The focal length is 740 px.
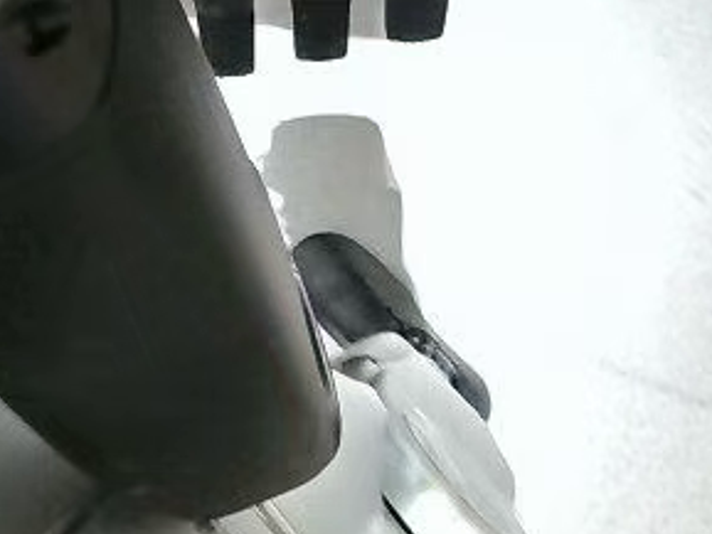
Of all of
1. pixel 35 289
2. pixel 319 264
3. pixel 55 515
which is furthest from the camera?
pixel 319 264

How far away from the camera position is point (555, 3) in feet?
2.007

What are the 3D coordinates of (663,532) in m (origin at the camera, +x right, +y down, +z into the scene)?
(0.232, 0.201, 0.625)

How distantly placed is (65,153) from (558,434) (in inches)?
24.34

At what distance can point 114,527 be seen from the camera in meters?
0.097

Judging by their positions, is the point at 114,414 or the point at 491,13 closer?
the point at 114,414

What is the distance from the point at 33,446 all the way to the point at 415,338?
0.497m

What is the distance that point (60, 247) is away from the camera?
5.8 centimetres

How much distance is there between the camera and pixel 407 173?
2.049 ft

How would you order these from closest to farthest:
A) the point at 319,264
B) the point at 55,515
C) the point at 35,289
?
the point at 35,289 < the point at 55,515 < the point at 319,264

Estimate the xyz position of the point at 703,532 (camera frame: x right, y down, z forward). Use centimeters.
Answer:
(26.0, 19.9, 62.4)

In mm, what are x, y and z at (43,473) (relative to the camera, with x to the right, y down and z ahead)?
(-39, 26, 93)

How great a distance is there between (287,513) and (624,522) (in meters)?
0.543

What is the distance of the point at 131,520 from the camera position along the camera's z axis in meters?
0.099

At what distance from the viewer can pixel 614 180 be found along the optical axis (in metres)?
0.615

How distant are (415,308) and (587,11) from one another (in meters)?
0.277

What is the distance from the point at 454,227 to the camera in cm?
62.6

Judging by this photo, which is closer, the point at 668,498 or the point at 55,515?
the point at 55,515

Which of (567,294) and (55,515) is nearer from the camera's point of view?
(55,515)

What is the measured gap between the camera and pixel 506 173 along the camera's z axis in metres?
0.621

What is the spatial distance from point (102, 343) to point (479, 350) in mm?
577

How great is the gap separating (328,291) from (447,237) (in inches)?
4.60

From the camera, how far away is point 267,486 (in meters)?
0.110
